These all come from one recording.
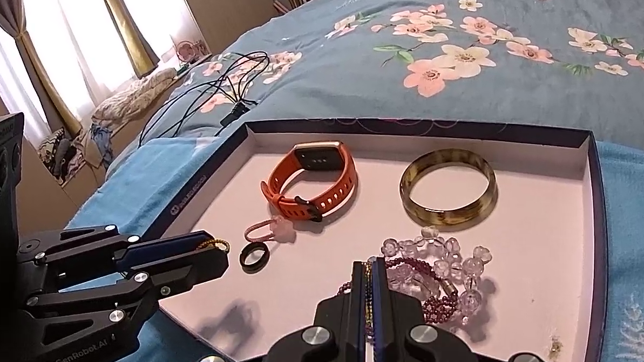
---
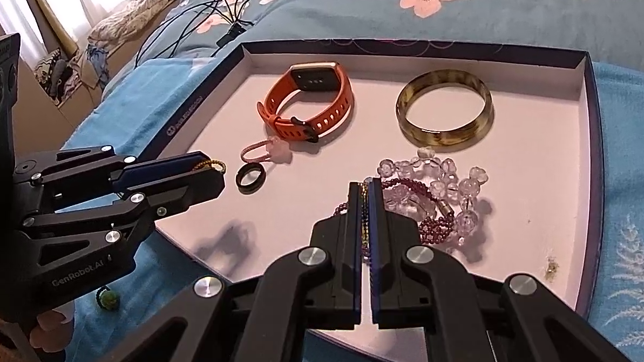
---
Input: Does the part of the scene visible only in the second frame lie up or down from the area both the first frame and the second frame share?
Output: down
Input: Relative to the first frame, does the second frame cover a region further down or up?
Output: down
